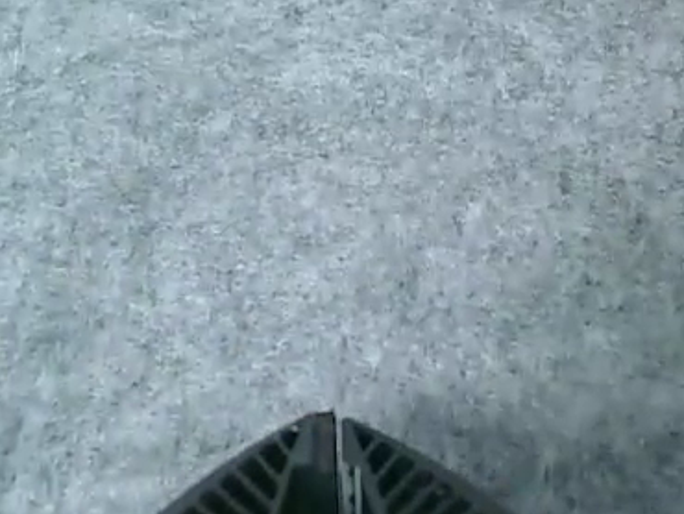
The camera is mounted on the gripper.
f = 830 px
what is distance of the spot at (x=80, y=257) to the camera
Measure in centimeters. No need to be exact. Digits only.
20
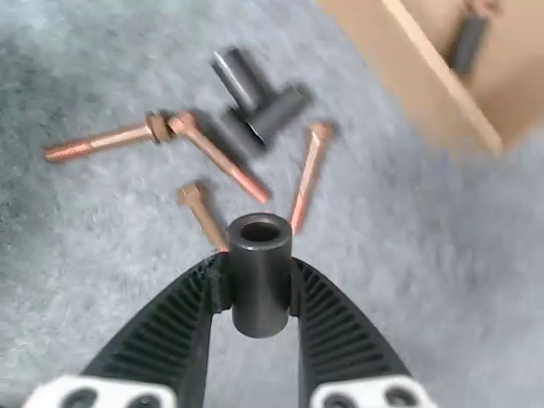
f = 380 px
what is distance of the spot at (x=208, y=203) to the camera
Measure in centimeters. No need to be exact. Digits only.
25
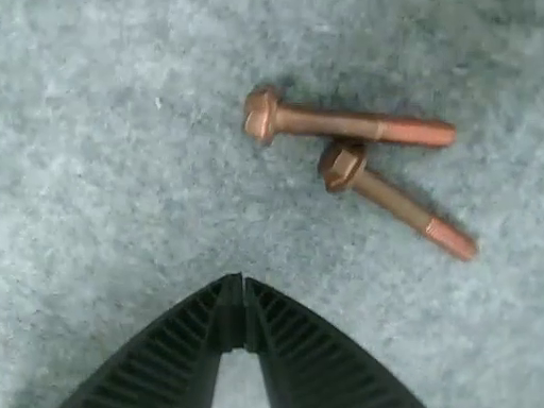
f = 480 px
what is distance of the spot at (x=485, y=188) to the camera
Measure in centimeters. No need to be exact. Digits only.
19
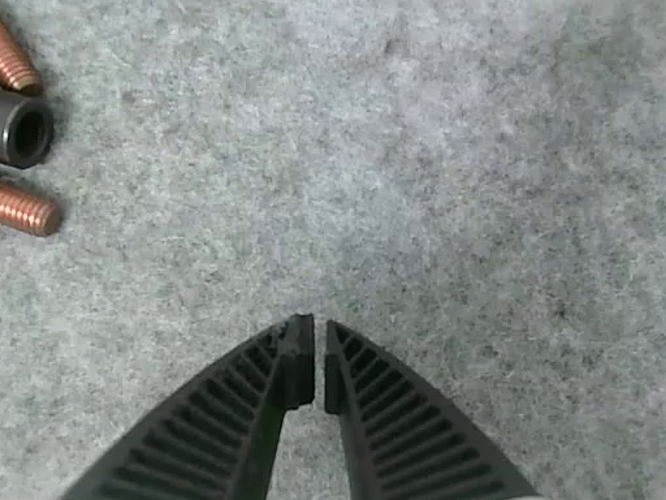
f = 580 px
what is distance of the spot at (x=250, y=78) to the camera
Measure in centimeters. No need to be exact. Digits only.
16
